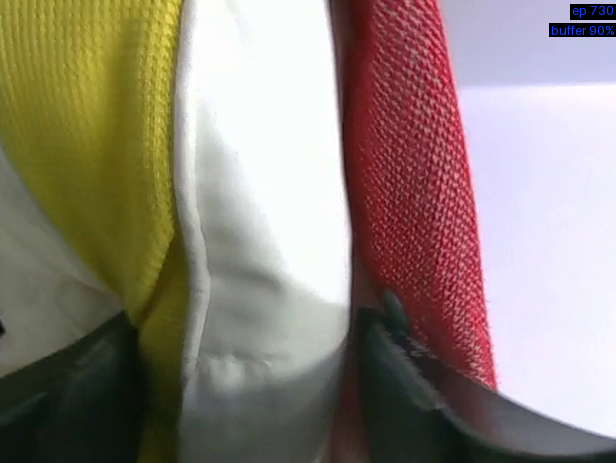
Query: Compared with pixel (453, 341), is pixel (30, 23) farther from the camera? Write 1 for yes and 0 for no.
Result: 0
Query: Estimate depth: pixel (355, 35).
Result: 0.116 m
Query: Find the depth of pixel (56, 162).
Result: 0.105 m
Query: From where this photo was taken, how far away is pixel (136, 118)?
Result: 0.098 m
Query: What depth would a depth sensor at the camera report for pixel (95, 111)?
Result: 0.101 m
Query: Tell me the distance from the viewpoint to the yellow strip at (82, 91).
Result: 0.100 m
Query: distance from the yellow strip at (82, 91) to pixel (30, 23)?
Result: 0.014 m
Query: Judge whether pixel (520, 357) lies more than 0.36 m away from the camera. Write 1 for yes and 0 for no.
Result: 1
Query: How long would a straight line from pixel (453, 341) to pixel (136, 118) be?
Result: 0.079 m
